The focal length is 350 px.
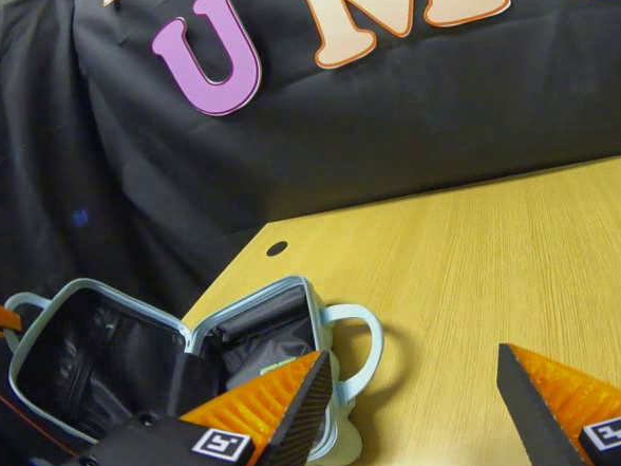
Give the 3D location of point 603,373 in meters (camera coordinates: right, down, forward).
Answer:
(0.261, 0.165, 0.203)

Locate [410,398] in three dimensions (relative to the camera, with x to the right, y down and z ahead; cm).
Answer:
(9.3, 20.6, 31.3)

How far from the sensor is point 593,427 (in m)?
0.054

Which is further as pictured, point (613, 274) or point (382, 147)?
point (382, 147)

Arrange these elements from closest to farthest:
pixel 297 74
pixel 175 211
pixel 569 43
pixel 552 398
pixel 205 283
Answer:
pixel 552 398 < pixel 569 43 < pixel 297 74 < pixel 175 211 < pixel 205 283

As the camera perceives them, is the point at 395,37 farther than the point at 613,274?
Yes

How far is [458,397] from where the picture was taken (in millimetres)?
283

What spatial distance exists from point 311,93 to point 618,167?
0.620m

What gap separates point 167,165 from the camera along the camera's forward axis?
2.883ft

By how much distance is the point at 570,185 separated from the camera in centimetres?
44.4

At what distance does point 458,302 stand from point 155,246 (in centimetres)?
98.1

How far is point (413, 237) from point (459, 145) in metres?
0.218

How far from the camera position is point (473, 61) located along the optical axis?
0.453 m

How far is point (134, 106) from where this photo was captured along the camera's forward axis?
798mm

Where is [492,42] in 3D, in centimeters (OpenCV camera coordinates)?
(28.0, -36.6, 41.7)

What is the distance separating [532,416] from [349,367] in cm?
33.8

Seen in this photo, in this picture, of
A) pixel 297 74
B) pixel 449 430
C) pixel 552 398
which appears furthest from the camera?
pixel 297 74

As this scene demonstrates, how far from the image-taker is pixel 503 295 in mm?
361

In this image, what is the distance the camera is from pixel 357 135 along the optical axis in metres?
0.638

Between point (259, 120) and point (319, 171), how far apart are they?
188mm

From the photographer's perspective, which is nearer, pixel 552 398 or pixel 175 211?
pixel 552 398

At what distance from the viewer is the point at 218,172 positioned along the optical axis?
844 millimetres

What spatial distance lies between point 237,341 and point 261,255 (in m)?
0.301
